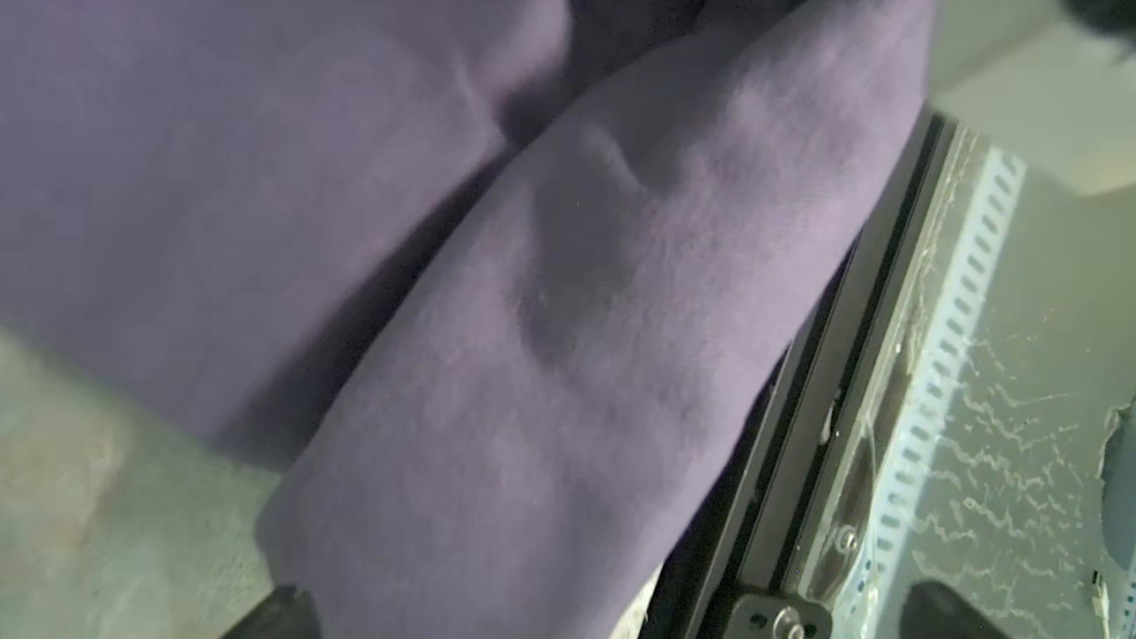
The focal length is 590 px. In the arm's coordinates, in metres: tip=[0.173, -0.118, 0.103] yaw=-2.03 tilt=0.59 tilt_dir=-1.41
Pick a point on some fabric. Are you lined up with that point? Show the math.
Fabric: pixel (293, 54)
Where the gripper would land: (524, 488)
Gap right in the image ~ -0.038 m
Gap up in the image ~ 0.091 m
Image right, in the arm's axes = (cos(yaw), sin(yaw)) = (cos(-2.03), sin(-2.03)) = (-0.443, -0.896)
Image up, in the arm's axes = (-sin(yaw), cos(yaw)) = (0.896, -0.443)
Move = gap right * image right + gap up * image up = -0.038 * (-0.443, -0.896) + 0.091 * (0.896, -0.443) = (0.098, -0.006) m
Target = tip + move = (0.173, -0.118) + (0.098, -0.006) = (0.271, -0.124) m
Length of the move = sqrt(0.098**2 + (-0.006)**2) = 0.098 m
Lined up (within 0.02 m)? 0.098 >= 0.02, so no
